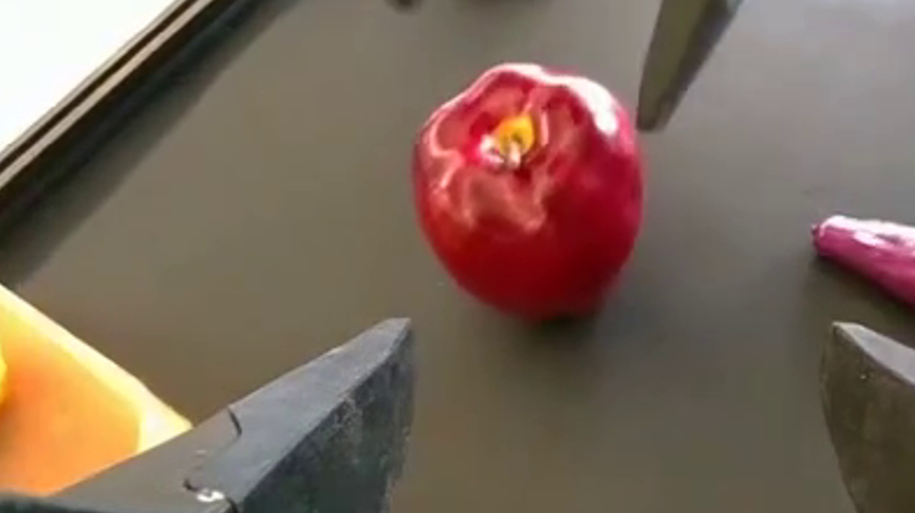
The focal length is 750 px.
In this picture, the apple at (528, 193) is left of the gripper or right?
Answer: Left.
